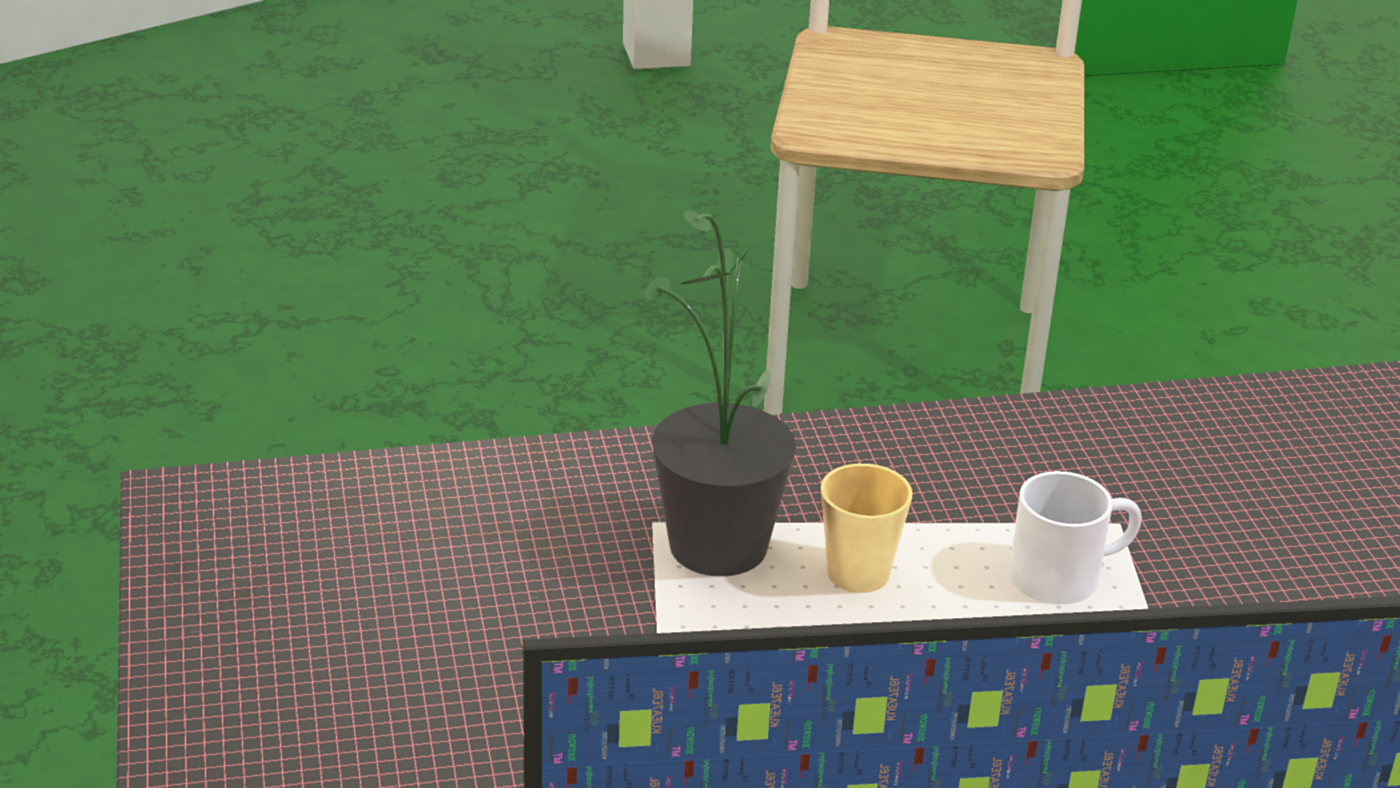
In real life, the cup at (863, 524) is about 0.11 m long.
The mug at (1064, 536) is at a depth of 1.88 m.
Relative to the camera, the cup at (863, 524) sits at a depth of 1.86 m.
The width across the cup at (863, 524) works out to 0.07 m.
